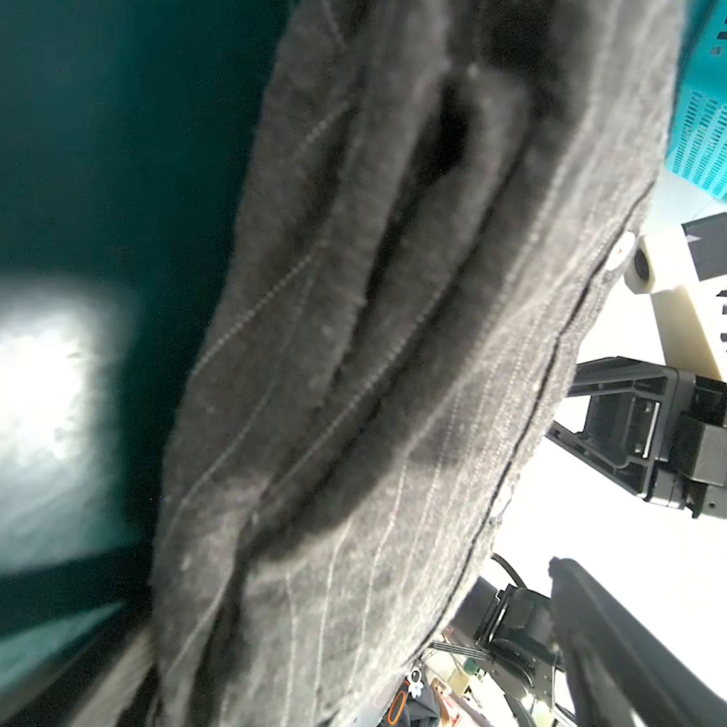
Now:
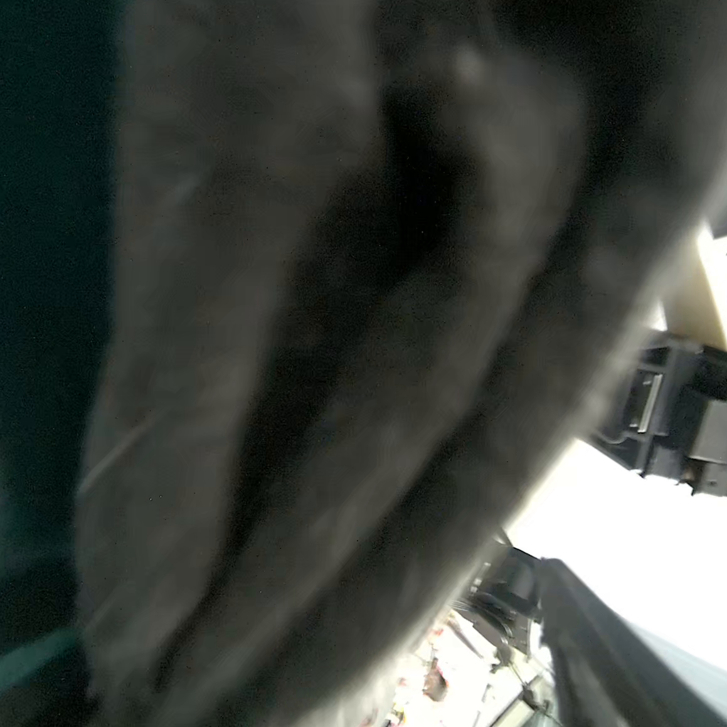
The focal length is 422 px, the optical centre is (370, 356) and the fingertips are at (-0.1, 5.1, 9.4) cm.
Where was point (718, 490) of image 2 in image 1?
[718, 513]
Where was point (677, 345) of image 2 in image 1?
[674, 375]
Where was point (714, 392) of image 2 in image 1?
[710, 418]
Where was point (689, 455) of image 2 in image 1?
[689, 478]
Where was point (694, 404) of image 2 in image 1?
[692, 429]
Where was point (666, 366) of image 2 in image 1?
[664, 394]
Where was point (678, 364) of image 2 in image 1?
[675, 393]
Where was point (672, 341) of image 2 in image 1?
[668, 372]
